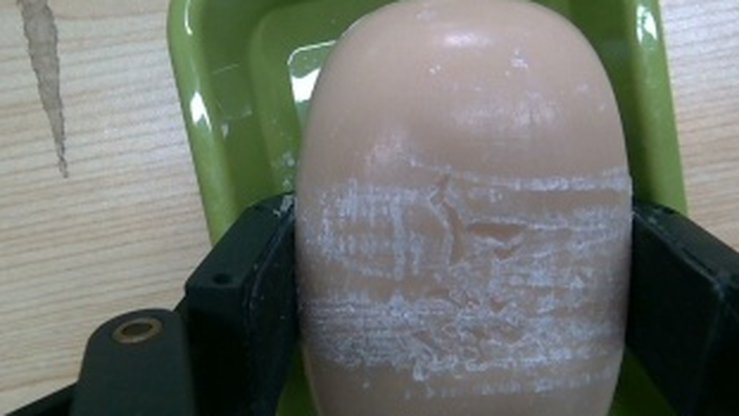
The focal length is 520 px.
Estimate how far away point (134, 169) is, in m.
0.137
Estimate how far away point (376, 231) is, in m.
0.069
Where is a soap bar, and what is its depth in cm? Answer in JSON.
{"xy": [464, 181], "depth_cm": 6.6}
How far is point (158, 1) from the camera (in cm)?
13.3
